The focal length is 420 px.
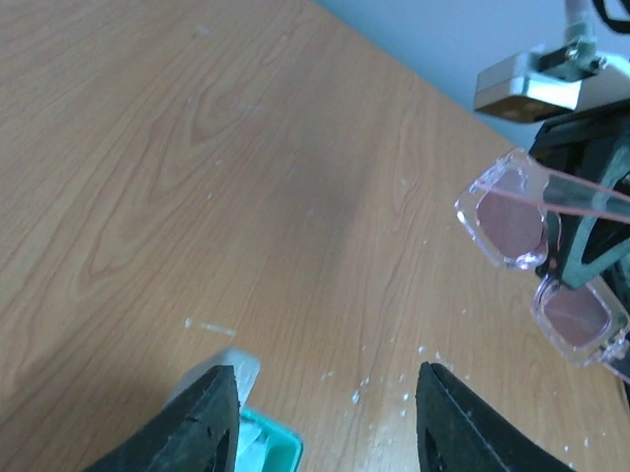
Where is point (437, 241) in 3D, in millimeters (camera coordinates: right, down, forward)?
(124, 6, 418)

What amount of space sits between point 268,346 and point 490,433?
0.731 ft

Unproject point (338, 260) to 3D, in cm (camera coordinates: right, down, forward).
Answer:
(1.9, 2.0, 34.1)

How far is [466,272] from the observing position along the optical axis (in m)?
0.415

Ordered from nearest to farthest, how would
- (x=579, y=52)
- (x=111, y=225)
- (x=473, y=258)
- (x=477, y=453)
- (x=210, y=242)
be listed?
1. (x=477, y=453)
2. (x=579, y=52)
3. (x=111, y=225)
4. (x=210, y=242)
5. (x=473, y=258)

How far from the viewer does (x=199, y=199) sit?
308 mm

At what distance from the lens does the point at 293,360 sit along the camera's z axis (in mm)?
277

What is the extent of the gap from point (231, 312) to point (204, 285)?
0.083ft

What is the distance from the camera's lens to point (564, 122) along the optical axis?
24.9 centimetres

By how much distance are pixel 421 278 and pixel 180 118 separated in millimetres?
251

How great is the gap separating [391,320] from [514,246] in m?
0.145

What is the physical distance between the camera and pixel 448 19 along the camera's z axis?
0.581m

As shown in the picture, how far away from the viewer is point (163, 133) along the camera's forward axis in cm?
32.2

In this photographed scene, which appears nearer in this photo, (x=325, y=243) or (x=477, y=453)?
(x=477, y=453)

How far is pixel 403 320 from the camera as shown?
1.120ft

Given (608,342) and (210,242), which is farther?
(210,242)

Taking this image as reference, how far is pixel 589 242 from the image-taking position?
22.2 cm

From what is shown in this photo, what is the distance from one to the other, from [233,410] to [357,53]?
0.534m

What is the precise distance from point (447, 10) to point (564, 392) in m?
0.504

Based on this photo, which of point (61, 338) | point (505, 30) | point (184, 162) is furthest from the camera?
point (505, 30)

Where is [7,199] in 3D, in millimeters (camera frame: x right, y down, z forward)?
(-180, -21, 242)

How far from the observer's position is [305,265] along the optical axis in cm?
32.3

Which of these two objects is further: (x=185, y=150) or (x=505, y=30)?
(x=505, y=30)
